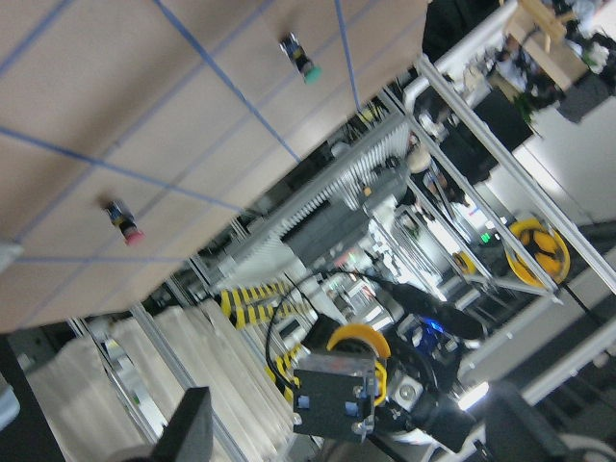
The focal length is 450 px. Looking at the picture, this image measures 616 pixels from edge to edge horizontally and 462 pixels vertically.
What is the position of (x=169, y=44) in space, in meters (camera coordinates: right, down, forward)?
(-0.204, -0.273, 0.648)

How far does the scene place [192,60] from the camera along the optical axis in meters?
0.704

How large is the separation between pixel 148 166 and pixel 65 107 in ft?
0.811

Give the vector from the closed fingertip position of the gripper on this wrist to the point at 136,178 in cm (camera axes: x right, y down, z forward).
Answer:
(-34.4, -16.0, 68.7)

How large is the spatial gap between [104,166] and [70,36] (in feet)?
0.875

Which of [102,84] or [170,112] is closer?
[102,84]

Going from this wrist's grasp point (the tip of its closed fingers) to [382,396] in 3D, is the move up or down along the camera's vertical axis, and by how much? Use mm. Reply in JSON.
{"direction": "down", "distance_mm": 70}

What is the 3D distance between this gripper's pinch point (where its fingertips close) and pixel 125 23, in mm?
580

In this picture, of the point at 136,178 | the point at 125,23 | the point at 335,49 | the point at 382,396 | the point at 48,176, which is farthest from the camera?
the point at 335,49

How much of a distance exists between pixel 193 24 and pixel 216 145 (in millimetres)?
323

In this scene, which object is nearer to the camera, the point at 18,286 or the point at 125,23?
the point at 125,23

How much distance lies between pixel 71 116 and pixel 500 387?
2.162 feet

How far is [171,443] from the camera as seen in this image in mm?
113

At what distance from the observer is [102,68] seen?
1.964 ft

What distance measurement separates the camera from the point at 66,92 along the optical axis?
58.9 centimetres

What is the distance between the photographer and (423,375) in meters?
0.358

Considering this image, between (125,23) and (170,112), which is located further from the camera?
(170,112)

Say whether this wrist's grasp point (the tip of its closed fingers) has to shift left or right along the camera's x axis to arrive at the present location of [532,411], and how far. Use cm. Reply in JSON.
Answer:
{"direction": "right", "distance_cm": 4.9}

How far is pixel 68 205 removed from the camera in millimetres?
777

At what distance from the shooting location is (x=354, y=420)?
1.080 ft

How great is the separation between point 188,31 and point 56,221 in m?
0.411

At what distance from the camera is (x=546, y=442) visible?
11.0 cm

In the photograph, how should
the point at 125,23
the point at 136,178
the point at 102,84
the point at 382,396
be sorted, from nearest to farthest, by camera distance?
the point at 382,396 → the point at 125,23 → the point at 102,84 → the point at 136,178

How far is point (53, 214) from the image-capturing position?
0.768 m

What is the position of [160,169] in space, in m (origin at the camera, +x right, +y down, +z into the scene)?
(-0.296, -0.124, 0.880)

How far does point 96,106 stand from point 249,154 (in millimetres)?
457

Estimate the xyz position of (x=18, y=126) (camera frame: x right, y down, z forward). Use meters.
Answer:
(-0.379, -0.138, 0.577)
